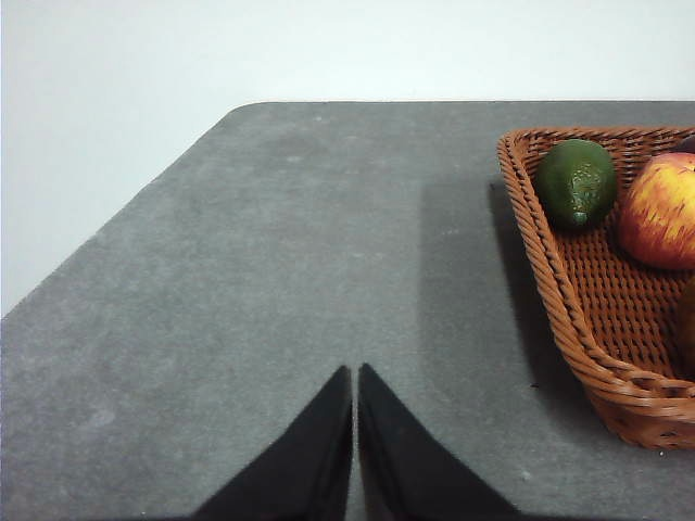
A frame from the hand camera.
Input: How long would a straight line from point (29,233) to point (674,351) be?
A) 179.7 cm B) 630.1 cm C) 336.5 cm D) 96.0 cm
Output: D)
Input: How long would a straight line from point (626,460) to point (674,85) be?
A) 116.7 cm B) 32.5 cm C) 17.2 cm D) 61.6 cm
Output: D)
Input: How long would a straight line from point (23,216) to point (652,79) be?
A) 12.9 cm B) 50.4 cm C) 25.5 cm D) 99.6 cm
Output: D)
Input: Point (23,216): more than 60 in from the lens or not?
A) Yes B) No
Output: B)
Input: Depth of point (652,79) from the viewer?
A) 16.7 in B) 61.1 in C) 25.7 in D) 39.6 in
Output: C)
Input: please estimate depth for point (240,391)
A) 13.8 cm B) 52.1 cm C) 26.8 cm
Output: C)
